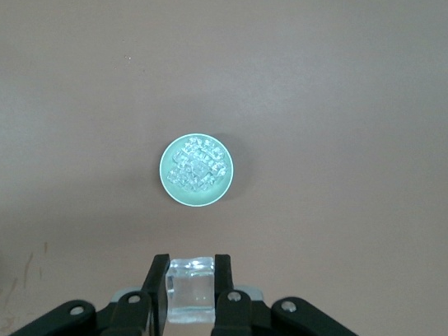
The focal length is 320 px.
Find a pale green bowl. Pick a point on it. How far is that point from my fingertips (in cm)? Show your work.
Where the fingertips would meet: at (191, 272), depth ~ 16.4 cm
Pale green bowl: at (193, 199), depth ~ 59.9 cm
Forward = object depth - fingertip depth = 59.9 - 16.4 = 43.5 cm
Right of the fingertips ~ -2.6 cm
Down from the fingertips ~ 2.2 cm
Distance = sqrt(forward**2 + right**2 + down**2) = sqrt(43.5**2 + (-2.6)**2 + 2.2**2) = 43.6 cm
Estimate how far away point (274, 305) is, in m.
0.112
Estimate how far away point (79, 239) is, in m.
0.647
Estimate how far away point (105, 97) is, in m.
0.619
